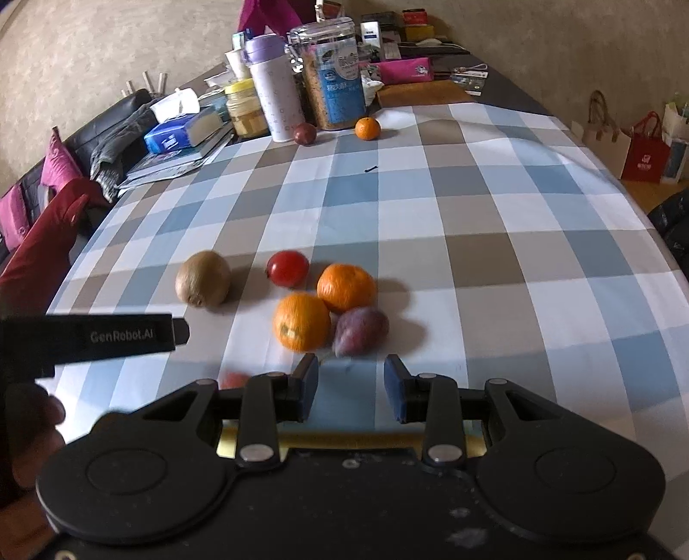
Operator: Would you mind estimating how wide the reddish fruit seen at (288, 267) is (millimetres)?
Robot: 36 millimetres
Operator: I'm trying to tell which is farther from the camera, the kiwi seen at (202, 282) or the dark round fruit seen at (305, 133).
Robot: the dark round fruit
